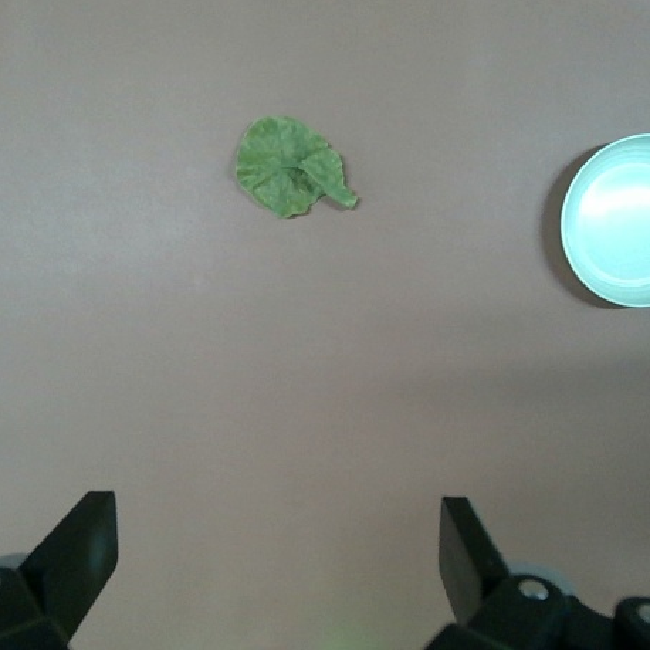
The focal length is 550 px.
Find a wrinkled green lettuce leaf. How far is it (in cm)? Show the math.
Position in the image: (288, 166)
Endpoints: (235, 172), (339, 158)
Apparent size = sqrt((339 - 235)^2 + (172 - 158)^2) = 105 px
Physical size: about 12.1 cm
Depth = focal length * physical size / apparent size = 550 * 12.1 / 105 = 63.4 cm
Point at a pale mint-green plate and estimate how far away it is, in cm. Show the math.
Position in the image: (645, 210)
Endpoints: (645, 135), (645, 305)
Apparent size = 305 - 135 = 170 px
Physical size: about 19.7 cm
Depth = focal length * physical size / apparent size = 550 * 19.7 / 170 = 63.7 cm
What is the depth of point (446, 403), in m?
0.677
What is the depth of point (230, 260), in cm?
65.4
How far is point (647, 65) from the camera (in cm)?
64.0
